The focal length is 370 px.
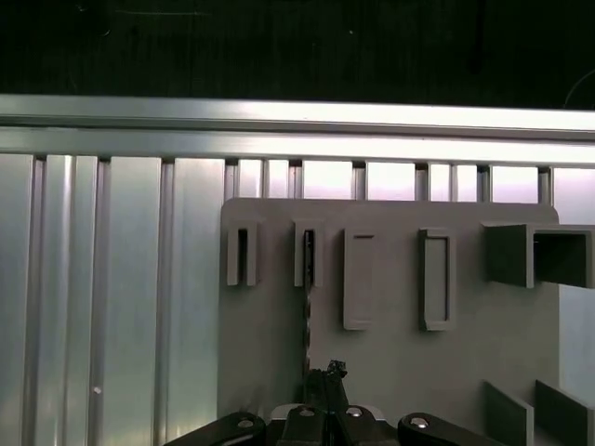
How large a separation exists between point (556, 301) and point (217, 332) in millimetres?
209

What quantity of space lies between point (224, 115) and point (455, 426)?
0.197 meters

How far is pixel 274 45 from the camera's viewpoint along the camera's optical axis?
3.410 ft

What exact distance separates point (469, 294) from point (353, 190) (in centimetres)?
9.5

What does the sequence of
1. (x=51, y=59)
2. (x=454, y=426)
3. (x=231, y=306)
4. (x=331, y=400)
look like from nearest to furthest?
(x=454, y=426)
(x=331, y=400)
(x=231, y=306)
(x=51, y=59)

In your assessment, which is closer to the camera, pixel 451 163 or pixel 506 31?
pixel 451 163

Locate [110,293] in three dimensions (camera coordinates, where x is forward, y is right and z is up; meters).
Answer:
(0.225, -0.114, -0.040)

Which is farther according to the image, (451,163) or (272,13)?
(272,13)

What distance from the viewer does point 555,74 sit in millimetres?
1065

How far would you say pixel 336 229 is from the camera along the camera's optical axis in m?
0.222

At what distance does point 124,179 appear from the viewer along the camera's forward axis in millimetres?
226

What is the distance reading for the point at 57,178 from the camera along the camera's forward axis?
8.86 inches

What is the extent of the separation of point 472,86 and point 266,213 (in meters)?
1.061

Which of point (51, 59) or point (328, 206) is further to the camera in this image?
point (51, 59)

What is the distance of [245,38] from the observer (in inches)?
40.87

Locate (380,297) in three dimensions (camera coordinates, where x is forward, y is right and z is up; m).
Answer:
(0.222, 0.051, -0.042)

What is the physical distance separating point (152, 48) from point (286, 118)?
1.001m

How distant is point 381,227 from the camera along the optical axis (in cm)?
22.2

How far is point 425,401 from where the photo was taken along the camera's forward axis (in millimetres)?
221

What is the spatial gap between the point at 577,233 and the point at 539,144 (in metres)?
0.072

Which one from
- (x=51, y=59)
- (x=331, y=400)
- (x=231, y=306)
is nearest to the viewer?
(x=331, y=400)

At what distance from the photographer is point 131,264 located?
22.5cm

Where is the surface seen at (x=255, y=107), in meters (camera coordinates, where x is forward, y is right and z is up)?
(0.228, -0.025, 0.075)
